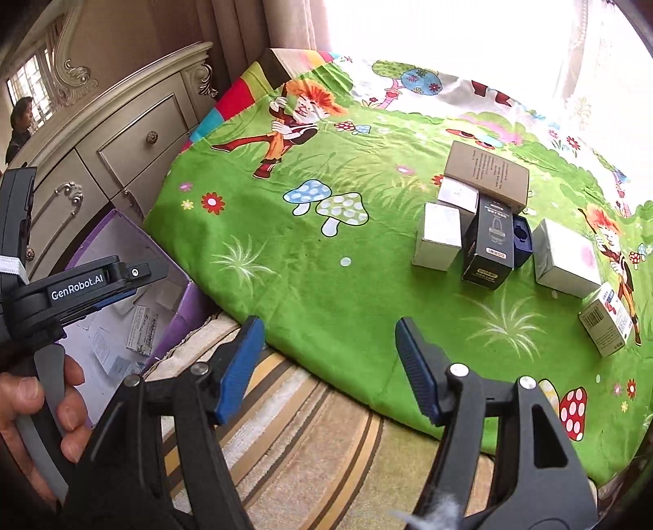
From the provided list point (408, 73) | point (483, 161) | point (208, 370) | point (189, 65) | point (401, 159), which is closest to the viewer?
point (208, 370)

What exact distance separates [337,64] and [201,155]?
0.38m

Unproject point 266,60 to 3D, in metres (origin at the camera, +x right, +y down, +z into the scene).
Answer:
(-0.113, -0.342, 0.337)

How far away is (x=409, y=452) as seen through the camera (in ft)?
0.40

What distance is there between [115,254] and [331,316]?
1.449 feet

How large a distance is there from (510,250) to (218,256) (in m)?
0.28

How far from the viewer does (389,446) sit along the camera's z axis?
12.5 cm

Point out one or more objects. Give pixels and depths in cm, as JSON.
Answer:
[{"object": "round silver screw", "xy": [458, 370], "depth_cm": 7.0}]

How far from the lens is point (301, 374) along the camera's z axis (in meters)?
0.17

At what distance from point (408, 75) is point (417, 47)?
0.09m

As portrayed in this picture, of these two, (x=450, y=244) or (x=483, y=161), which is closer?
(x=450, y=244)

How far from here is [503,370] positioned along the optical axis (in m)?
0.15

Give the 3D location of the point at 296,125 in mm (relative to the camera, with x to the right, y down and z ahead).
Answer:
(-58, -219, 390)

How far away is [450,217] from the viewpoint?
20.0 cm

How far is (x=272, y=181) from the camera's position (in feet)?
1.00

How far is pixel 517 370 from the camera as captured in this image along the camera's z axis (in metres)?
0.15

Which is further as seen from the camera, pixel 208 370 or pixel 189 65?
pixel 189 65

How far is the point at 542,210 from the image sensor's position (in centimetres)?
25.3
